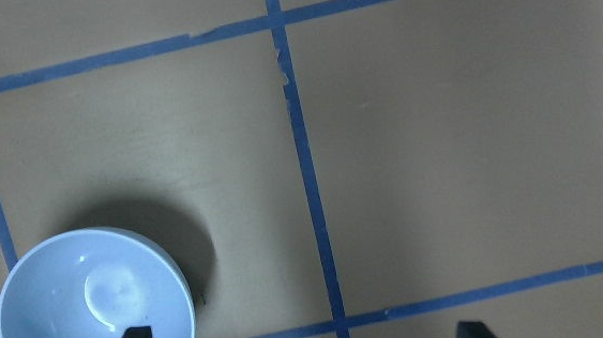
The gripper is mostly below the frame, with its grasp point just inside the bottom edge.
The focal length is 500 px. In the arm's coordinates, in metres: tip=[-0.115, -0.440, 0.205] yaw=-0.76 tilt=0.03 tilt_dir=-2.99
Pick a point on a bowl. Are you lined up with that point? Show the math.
Bowl: at (90, 283)
Spot straight below the gripper: (285, 195)
Error right in the picture ~ -0.151 m
Error up in the picture ~ -0.068 m
Picture right, in the arm's axes = (cos(yaw), sin(yaw)) = (cos(-0.76), sin(-0.76)) = (0.725, -0.689)
Picture up, in the arm's axes = (-sin(yaw), cos(yaw)) = (0.689, 0.725)
Move = error right * picture right + error up * picture up = -0.151 * (0.725, -0.689) + (-0.068) * (0.689, 0.725) = (-0.156, 0.055) m
Target = tip + move = (-0.115, -0.440) + (-0.156, 0.055) = (-0.271, -0.385) m
Length of the move = sqrt((-0.156)**2 + 0.055**2) = 0.165 m
Lined up (within 0.02 m)? 0.165 >= 0.02, so no
